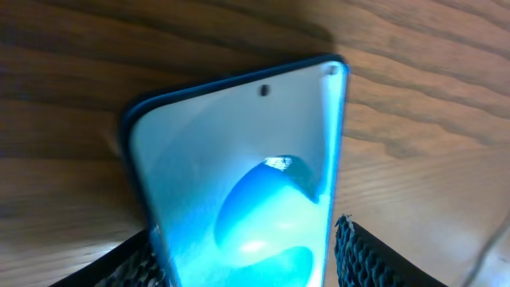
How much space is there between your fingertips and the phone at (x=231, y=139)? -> It's 4.1 cm.
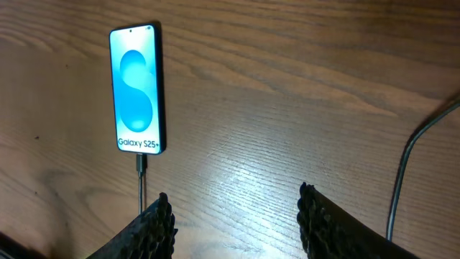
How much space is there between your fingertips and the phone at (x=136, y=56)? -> It's 24.7 cm.
